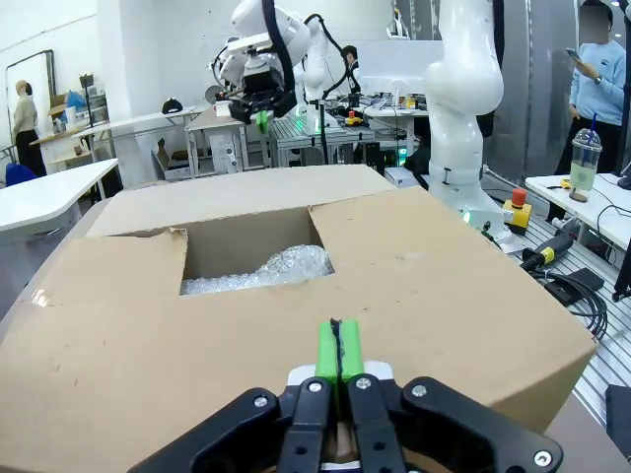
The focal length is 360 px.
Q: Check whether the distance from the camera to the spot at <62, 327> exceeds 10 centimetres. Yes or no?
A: Yes.
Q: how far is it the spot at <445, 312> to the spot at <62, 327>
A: I'd say 23.1 centimetres.
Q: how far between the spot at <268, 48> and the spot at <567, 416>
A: Straight line: 68.5 centimetres.
